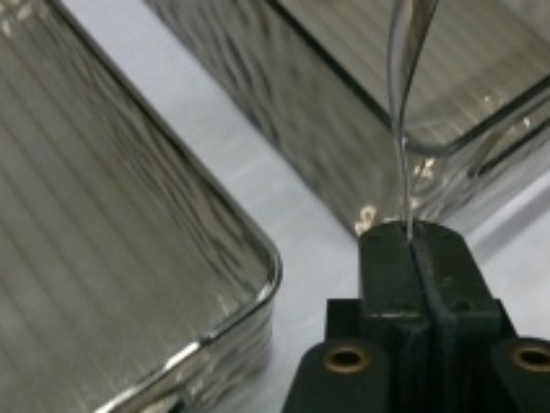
**Say the depth of point (377, 320).**
7.8cm

**Is point (330, 198) nearer to the point the photo was taken from than point (359, 35)? (Y/N)**
Y

**Which is farther from the spot the photo was taken from, point (348, 406) or point (203, 372)?**
point (203, 372)

